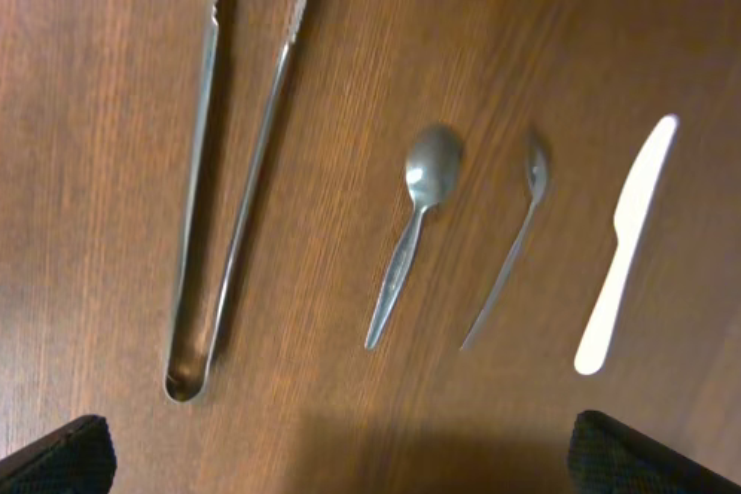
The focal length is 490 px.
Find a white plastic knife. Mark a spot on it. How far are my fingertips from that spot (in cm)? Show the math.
Where the fingertips would meet: pixel (340, 439), depth ~ 9.5 cm
White plastic knife: pixel (649, 162), depth ~ 30.3 cm
Ahead = object depth - fingertip depth = 30.3 - 9.5 = 20.8 cm
Right of the fingertips ~ 19.4 cm
Down from the fingertips ~ -10.1 cm
Straight-line distance = sqrt(ahead**2 + right**2 + down**2) = sqrt(20.8**2 + 19.4**2 + (-10.1)**2) = 30.2 cm
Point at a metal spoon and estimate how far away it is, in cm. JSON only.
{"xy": [435, 156], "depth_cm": 26.2}
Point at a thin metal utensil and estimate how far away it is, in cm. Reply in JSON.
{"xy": [537, 164], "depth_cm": 28.2}
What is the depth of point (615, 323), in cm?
33.3
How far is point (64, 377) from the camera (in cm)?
24.2
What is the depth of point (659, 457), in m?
0.072
